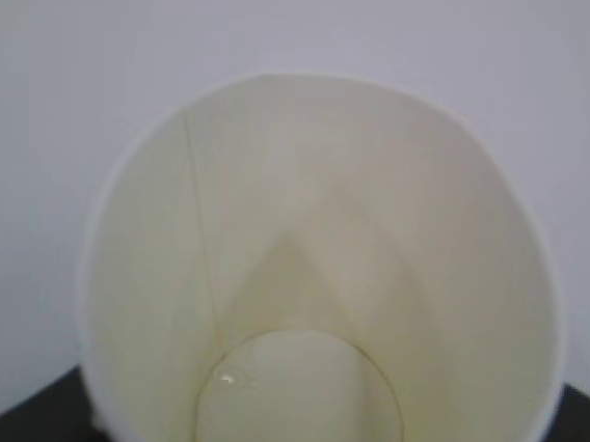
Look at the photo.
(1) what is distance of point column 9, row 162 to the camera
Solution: The camera is separated from point column 9, row 162 by 19.5 cm.
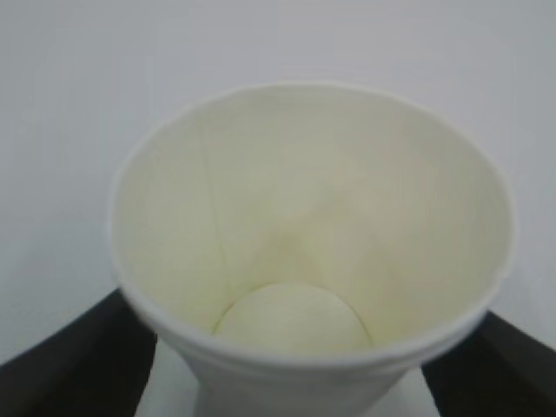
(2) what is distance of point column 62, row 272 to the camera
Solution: The camera is separated from point column 62, row 272 by 15.8 cm.
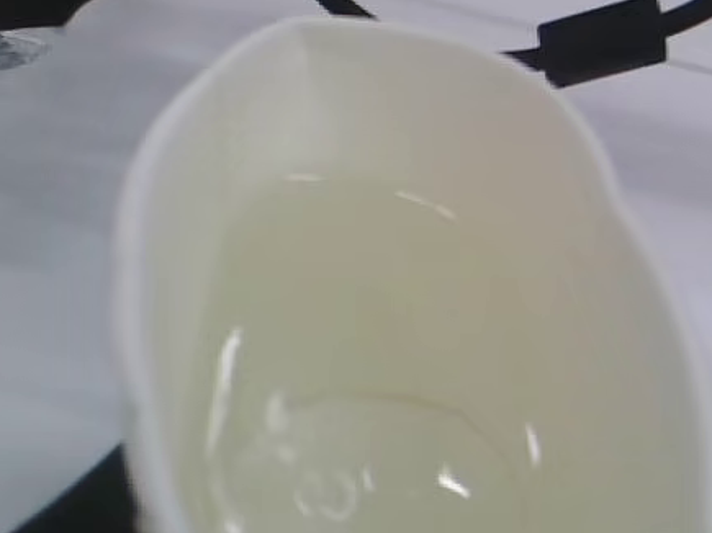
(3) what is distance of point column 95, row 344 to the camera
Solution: The camera is separated from point column 95, row 344 by 22.0 cm.
